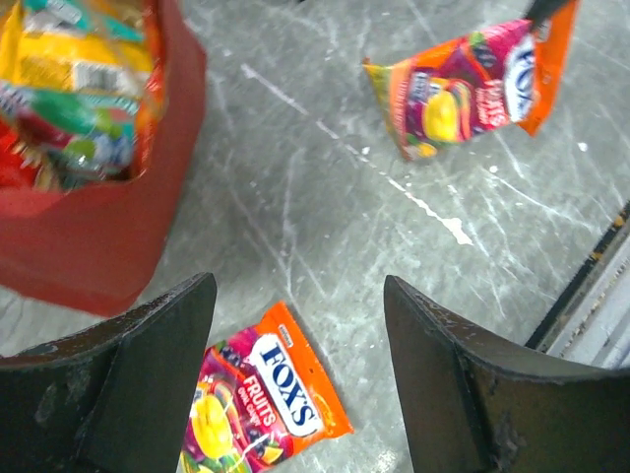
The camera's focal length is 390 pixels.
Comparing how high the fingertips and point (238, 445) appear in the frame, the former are higher.
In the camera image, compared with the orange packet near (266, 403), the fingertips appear higher.
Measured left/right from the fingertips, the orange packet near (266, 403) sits 4.5 centimetres to the left.
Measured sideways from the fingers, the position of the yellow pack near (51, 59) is 19.7 centimetres to the left.
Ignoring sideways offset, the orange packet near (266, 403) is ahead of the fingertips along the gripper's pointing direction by 2.8 centimetres.
